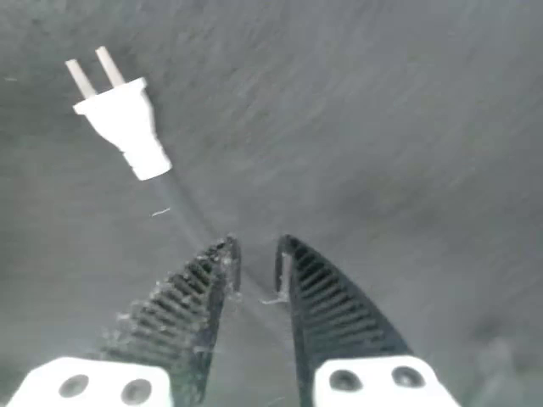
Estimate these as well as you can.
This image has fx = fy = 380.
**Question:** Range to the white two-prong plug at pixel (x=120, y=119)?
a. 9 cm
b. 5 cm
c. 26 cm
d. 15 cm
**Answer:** d.

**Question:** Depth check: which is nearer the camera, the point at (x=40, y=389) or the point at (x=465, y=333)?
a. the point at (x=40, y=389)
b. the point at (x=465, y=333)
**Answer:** a.

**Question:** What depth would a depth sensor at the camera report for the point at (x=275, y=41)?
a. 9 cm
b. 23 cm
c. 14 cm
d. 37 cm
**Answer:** c.

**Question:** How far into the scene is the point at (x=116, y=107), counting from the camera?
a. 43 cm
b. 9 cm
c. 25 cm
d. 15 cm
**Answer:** d.

